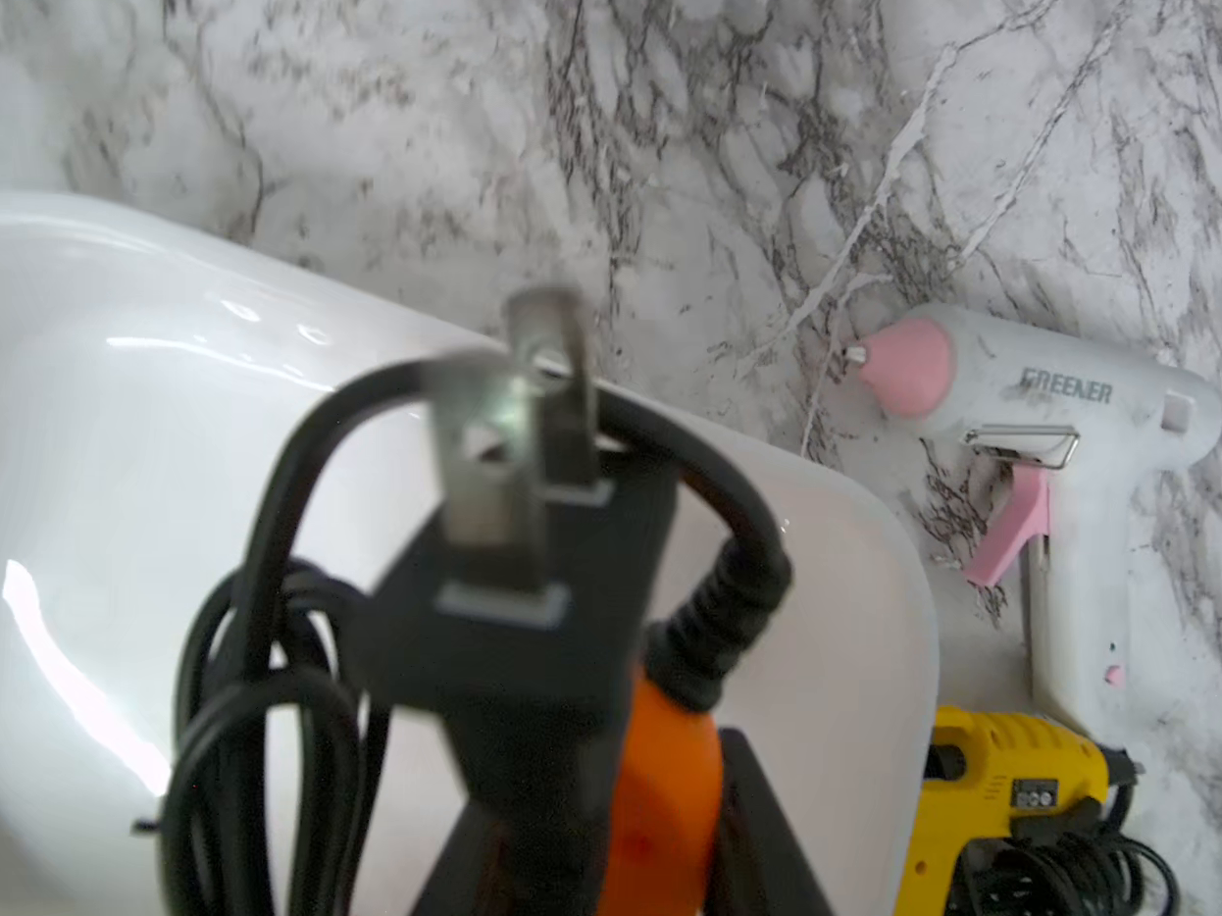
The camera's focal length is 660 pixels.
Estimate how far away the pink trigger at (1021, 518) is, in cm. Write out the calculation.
Real span ~ 4.6 cm
Opposite edges: (989, 587), (1046, 468)
Span in pixels = sqrt((1046 - 989)**2 + (587 - 468)**2) = 132 px
Depth = focal length * real span / span in pixels = 660 * 4.6 / 132 = 23.0 cm
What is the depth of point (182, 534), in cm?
16.5
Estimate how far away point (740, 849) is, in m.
0.065
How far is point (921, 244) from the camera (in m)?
0.252
